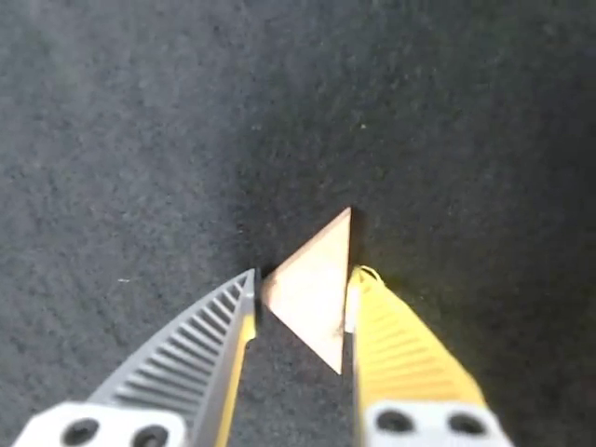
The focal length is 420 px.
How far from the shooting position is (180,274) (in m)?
0.12

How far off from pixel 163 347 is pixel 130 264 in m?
0.04

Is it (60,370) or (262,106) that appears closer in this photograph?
(262,106)

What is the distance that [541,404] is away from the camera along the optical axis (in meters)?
0.13

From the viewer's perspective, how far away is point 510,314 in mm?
119

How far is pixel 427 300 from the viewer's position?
0.393ft

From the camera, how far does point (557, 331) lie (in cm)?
11.9

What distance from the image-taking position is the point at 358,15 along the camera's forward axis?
0.324 feet

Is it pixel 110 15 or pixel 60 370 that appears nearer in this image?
pixel 110 15

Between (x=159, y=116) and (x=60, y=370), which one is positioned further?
(x=60, y=370)

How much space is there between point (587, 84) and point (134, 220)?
0.12 metres

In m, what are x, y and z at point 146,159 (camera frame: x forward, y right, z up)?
(0.114, -0.038, 0.016)

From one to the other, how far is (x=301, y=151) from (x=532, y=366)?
0.09m

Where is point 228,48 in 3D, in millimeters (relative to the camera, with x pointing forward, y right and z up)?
(103, -14, 41)

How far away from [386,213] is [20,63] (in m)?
0.10

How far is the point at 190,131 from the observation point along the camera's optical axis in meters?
0.11

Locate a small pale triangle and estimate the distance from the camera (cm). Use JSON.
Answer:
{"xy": [312, 284], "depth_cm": 11.7}

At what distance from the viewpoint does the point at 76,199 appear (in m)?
0.12
